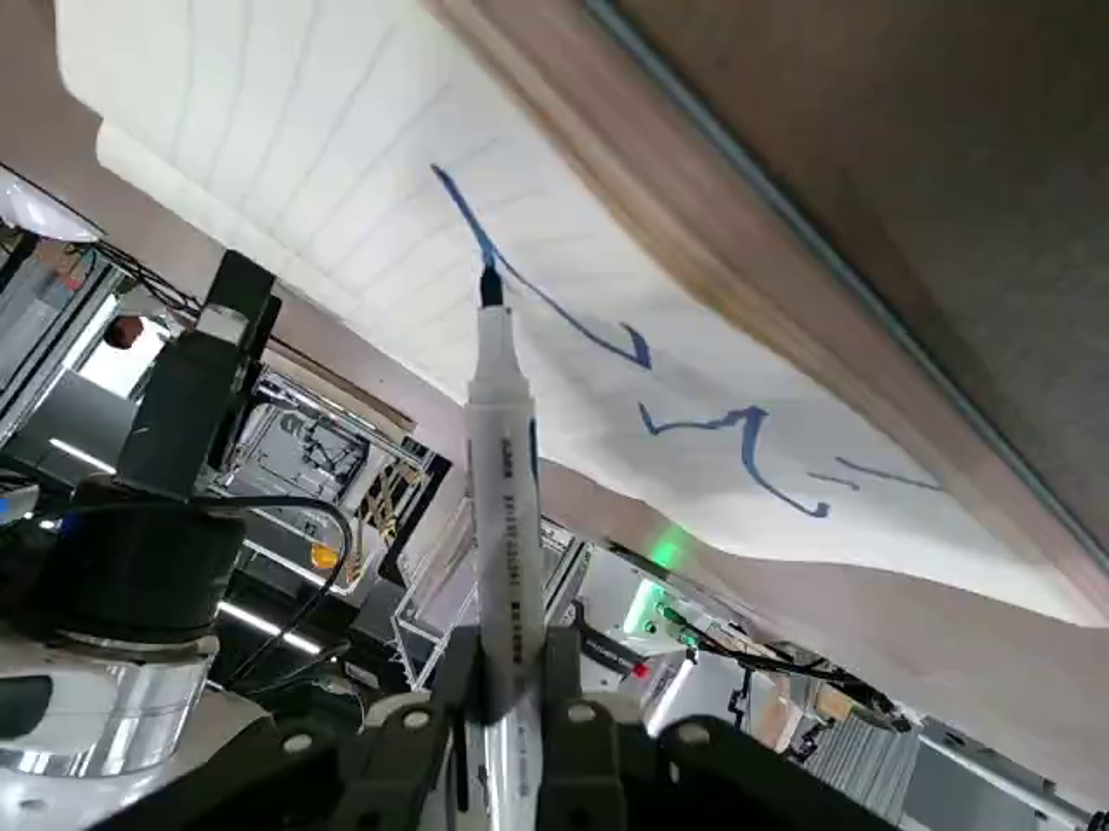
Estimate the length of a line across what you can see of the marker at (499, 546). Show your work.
Physical size: about 1.2 cm
Endpoints: (478, 548), (539, 545)
Size in the image = sqrt((539 - 478)^2 + (548 - 545)^2) = 61 px
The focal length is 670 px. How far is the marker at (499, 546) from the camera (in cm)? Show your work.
Depth = focal length * physical size / size in the image = 670 * 1.2 / 61 = 13.2 cm
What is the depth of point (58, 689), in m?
0.25
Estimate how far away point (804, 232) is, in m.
0.08
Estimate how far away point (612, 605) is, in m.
0.91
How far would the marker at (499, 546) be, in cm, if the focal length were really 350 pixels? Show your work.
Depth = focal length * physical size / size in the image = 350 * 1.2 / 61 = 6.9 cm
